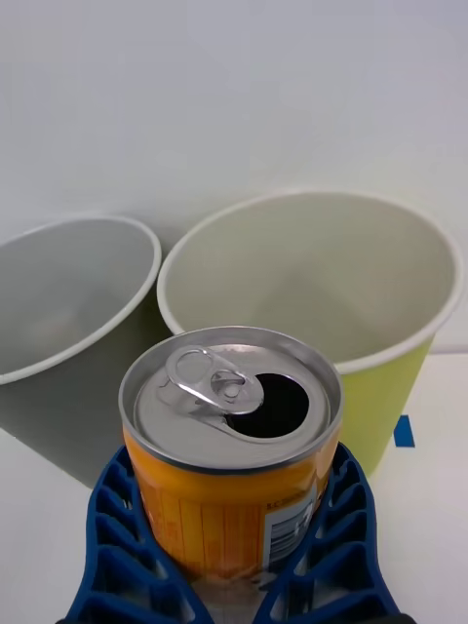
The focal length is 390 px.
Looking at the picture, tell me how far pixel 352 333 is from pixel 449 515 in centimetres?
18.6

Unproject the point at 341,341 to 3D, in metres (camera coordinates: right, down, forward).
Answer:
(0.116, 0.028, 0.399)

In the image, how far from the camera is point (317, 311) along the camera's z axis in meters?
0.40

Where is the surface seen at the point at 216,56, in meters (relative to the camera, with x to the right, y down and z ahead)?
(-0.010, -0.194, 0.285)

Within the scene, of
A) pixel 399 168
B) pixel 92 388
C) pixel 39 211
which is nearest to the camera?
pixel 92 388

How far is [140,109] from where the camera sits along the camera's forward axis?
1.035 ft

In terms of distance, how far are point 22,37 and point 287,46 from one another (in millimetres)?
200

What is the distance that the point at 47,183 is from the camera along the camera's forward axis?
0.36m

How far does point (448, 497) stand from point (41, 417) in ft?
1.20

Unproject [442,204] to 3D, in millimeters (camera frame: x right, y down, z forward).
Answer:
(192, -100, 344)

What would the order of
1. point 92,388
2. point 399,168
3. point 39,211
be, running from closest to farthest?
point 92,388 < point 399,168 < point 39,211

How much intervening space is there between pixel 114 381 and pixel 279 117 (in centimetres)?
24.7

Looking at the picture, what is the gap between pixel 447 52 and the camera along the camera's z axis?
0.890 feet

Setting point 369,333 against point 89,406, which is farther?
point 369,333

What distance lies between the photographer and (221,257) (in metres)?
0.35

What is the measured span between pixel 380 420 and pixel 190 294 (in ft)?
0.57

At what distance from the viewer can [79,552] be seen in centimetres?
37.2

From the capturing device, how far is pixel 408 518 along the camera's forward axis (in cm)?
34.9

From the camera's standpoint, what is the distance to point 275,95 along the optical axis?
30.0 centimetres

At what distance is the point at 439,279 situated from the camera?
0.26 metres

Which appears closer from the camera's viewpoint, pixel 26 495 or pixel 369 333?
pixel 369 333

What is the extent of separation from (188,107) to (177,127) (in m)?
0.02

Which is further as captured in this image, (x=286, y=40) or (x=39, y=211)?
(x=39, y=211)
